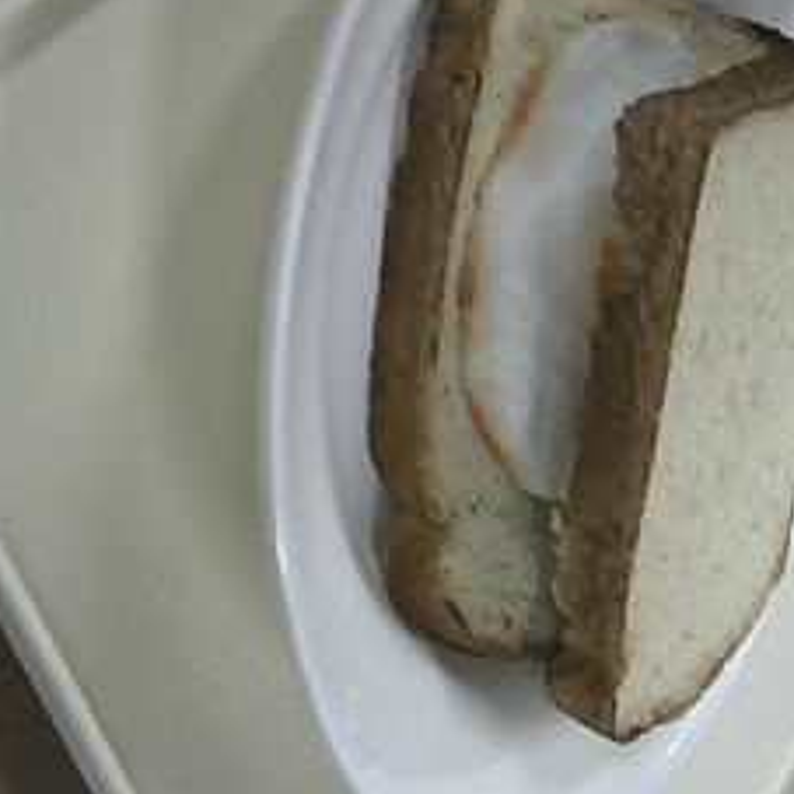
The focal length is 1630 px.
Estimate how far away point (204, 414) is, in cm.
27.4
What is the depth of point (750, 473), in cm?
34.9
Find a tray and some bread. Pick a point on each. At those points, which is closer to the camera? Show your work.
Tray: pixel (61, 176), depth: about 23.9 cm
Bread: pixel (746, 183), depth: about 30.0 cm
Comparison: 23.9 < 30.0
Answer: tray
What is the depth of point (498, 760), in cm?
34.1
